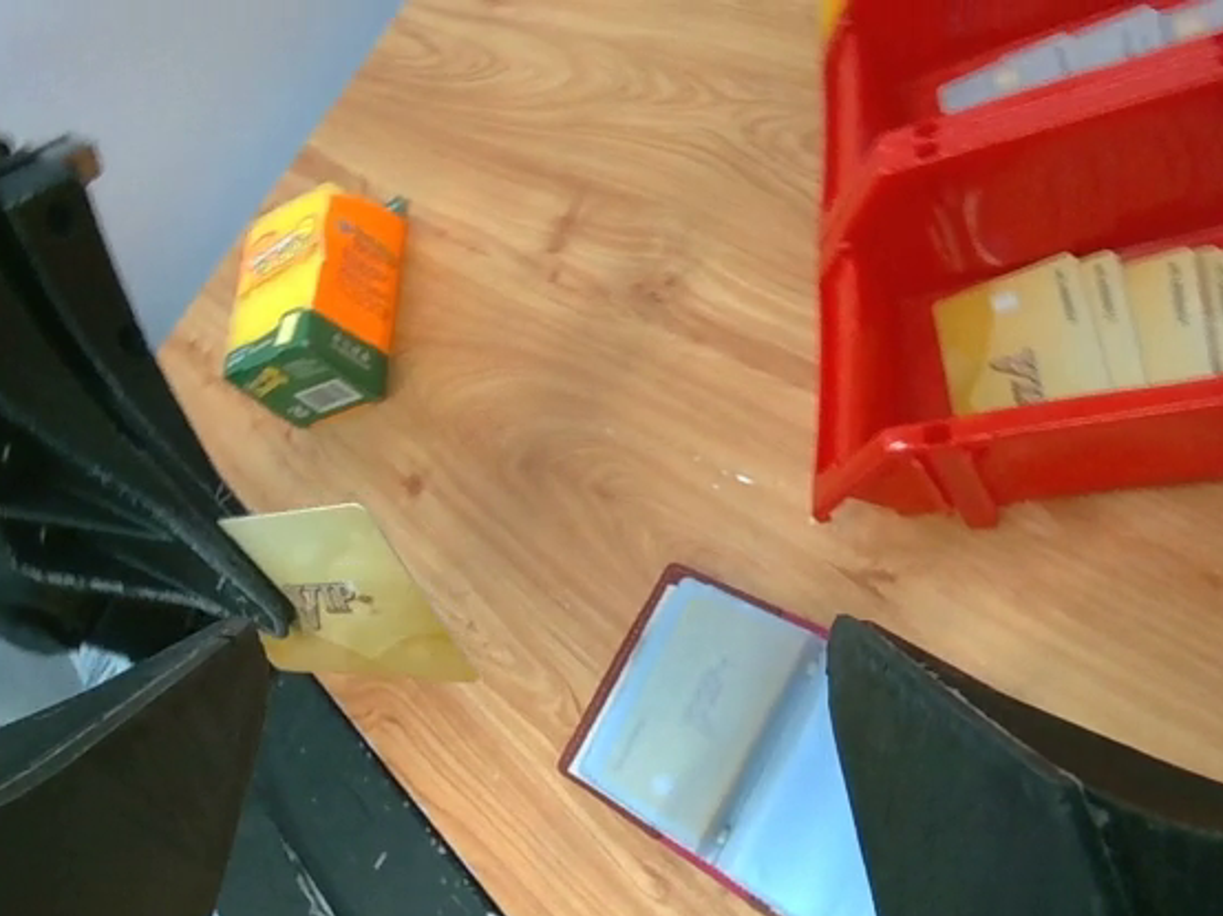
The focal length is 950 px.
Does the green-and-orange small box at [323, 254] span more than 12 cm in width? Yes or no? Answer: no
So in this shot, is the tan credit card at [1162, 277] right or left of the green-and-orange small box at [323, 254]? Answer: right
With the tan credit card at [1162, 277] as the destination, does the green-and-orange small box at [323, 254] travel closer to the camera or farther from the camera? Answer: closer
